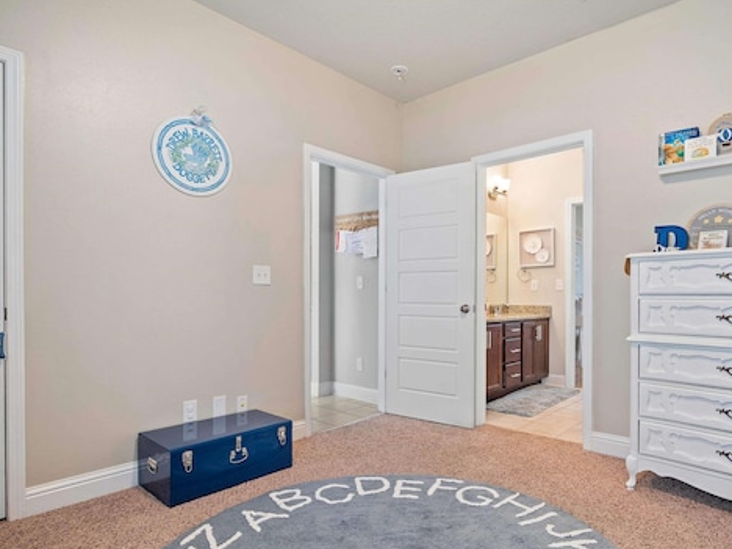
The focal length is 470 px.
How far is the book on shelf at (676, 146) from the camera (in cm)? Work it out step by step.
Edge pixels: (660, 136), (700, 136)
Real span ≈ 23.4 cm
Apparent span = 700 - 660 = 40 px
Depth = focal length * real span / apparent span = 470 * 23.4 / 40 = 274.9 cm
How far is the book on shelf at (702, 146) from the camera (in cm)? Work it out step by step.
Edge pixels: (683, 150), (717, 145)
Real span ≈ 19.0 cm
Apparent span = sqrt((717 - 683)^2 + (150 - 145)^2) = 34 px
Depth = focal length * real span / apparent span = 470 * 19.0 / 34 = 262.6 cm
